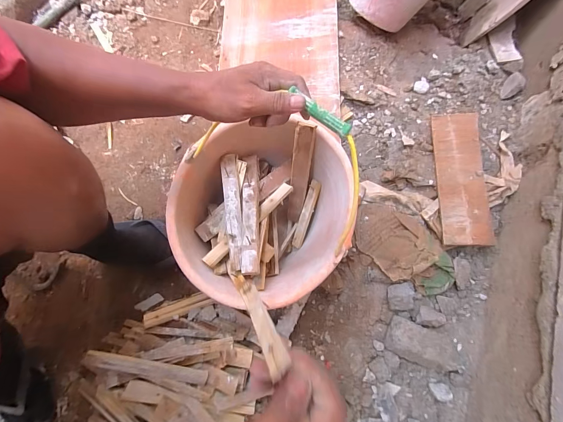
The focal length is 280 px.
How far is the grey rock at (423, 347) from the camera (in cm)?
54.7
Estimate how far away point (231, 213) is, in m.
0.476
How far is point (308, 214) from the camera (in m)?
0.583
